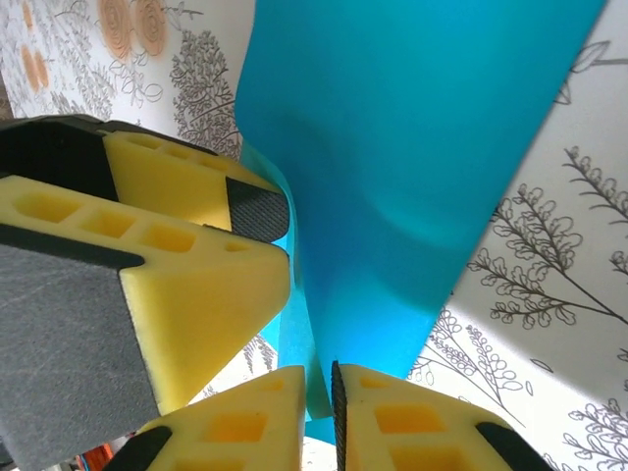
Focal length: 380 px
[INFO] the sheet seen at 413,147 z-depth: 9.7 cm
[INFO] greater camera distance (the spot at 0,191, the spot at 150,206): the spot at 150,206
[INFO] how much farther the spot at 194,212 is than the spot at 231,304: 4.8 cm
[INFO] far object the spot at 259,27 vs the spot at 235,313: the spot at 259,27
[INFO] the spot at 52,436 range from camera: 7.6 cm
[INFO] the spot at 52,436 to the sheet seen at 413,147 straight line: 10.2 cm
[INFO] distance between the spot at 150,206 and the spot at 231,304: 6.5 cm
